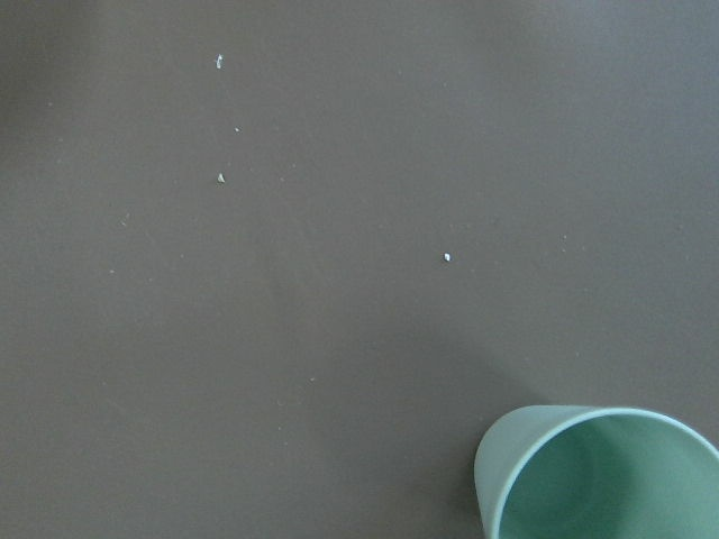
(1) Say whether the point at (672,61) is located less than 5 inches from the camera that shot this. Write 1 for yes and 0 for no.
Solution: 0
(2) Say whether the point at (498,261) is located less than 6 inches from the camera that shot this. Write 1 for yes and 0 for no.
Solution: 0
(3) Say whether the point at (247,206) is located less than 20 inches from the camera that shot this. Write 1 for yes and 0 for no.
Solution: 1
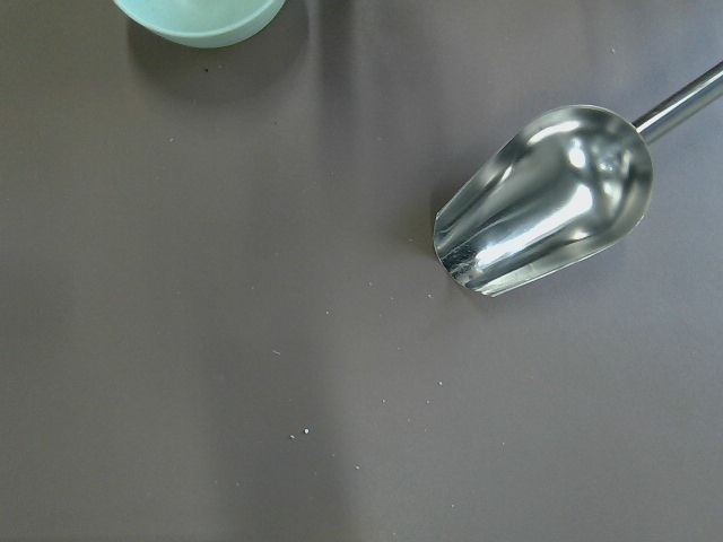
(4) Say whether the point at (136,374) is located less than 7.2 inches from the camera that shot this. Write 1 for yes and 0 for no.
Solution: 0
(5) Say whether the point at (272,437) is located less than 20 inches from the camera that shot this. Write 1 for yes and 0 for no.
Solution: 1
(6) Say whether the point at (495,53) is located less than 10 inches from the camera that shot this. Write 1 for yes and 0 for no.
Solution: 0
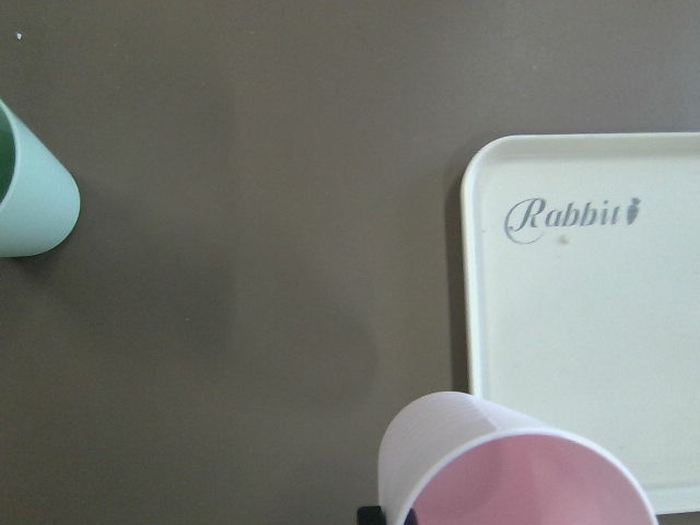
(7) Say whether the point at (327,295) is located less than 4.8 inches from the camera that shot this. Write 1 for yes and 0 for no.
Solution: 0
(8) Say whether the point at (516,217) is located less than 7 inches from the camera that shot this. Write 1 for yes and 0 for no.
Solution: 0
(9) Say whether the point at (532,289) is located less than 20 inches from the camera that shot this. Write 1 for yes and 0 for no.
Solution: 1
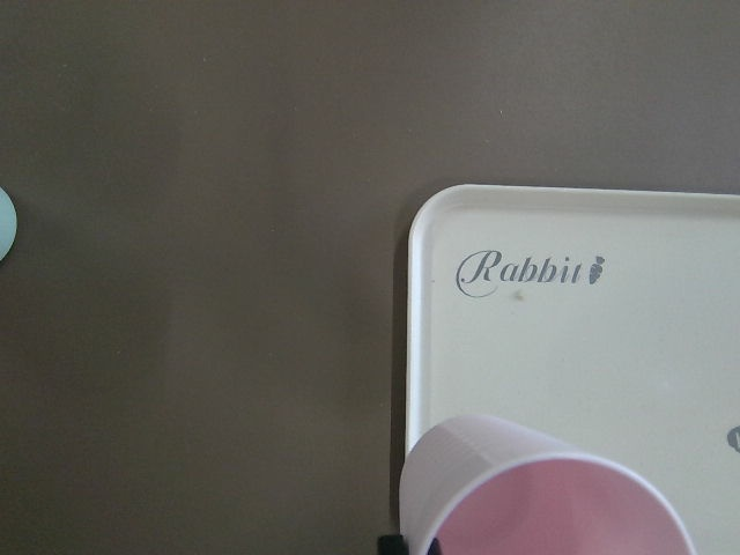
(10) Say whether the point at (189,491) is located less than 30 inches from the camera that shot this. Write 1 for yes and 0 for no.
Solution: 1
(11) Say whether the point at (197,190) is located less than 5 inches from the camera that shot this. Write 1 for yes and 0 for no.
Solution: 0
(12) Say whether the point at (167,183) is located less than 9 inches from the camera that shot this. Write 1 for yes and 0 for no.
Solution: 0
